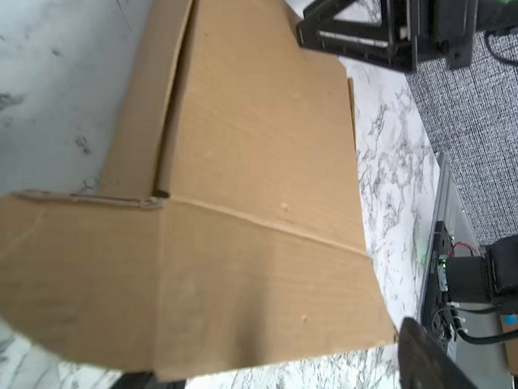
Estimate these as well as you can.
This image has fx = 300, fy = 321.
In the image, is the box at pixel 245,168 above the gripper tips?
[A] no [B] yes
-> B
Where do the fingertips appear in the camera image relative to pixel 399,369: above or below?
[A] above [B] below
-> A
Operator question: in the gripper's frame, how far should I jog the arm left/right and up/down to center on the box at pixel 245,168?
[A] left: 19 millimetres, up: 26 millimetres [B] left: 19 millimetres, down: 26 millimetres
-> A
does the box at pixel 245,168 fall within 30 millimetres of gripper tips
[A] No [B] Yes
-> A
